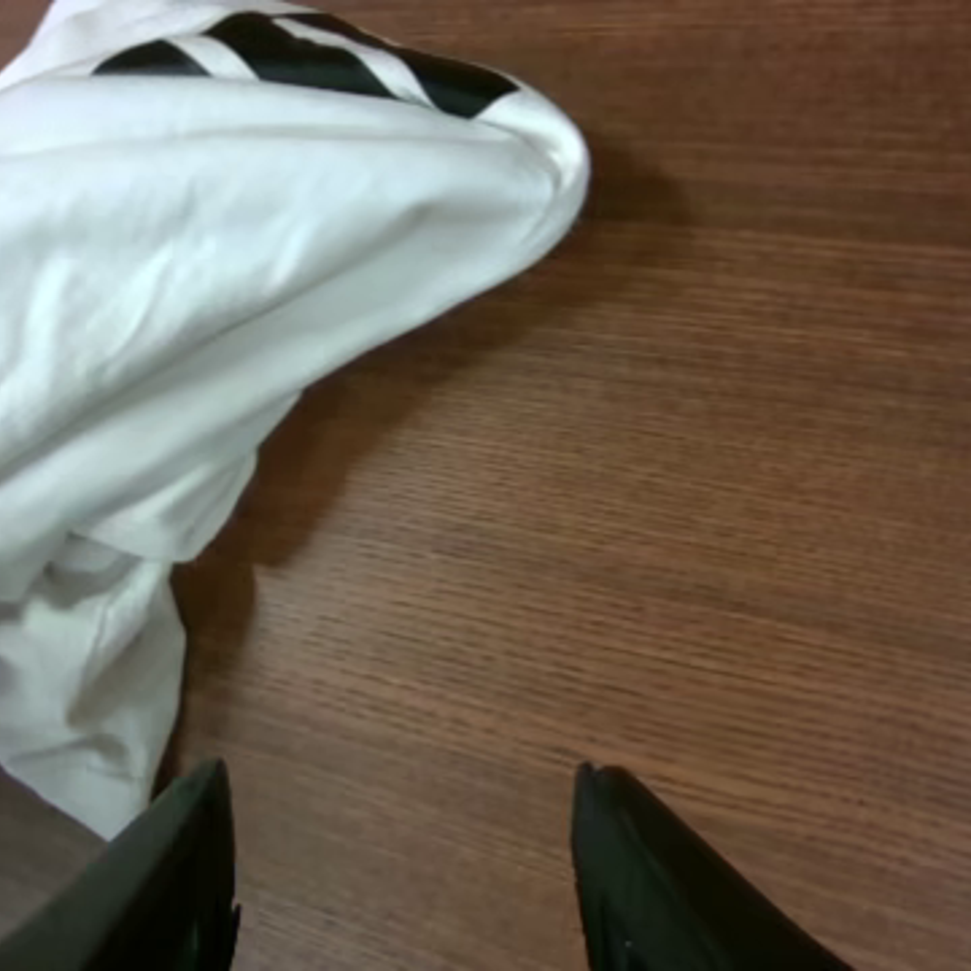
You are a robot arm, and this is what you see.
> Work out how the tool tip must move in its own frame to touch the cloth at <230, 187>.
left by 4.6 centimetres, then up by 4.9 centimetres, then forward by 14.3 centimetres
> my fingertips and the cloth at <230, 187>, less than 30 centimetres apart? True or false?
true
